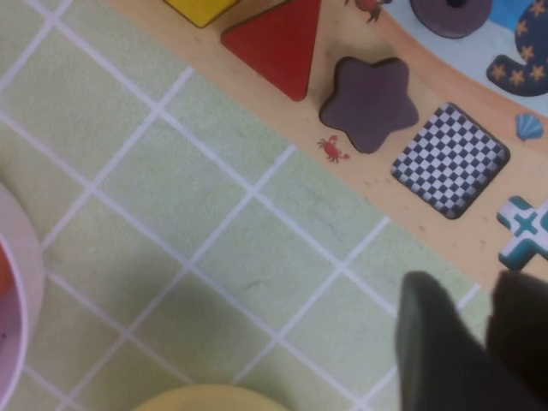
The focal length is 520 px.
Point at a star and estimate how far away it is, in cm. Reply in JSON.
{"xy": [370, 101], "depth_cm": 20.3}
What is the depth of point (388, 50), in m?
0.20
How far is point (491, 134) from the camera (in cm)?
20.9
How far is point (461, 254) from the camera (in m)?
0.22
